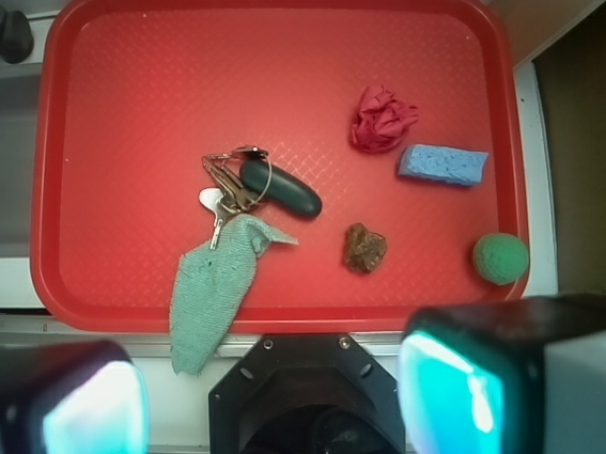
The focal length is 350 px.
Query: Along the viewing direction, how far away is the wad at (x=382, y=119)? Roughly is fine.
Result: 28 cm
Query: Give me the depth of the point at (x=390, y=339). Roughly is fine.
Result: 28 cm
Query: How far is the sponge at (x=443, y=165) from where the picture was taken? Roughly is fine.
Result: 29 cm
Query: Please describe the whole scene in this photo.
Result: A red tray holds a bunch of keys with a dark oval fob, a crumpled pinkish-red wad, a blue block-shaped sponge, a brown lump and a green ball. A pale green cloth hangs over the near edge of the tray. Dark gripper parts with bright bluish light on them are at the bottom of the view.
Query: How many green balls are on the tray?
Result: Just one
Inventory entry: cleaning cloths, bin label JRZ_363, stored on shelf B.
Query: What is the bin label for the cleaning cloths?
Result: JRZ_363
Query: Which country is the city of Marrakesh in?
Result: Marrakesh is in Morocco.
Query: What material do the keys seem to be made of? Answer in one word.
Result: Metal
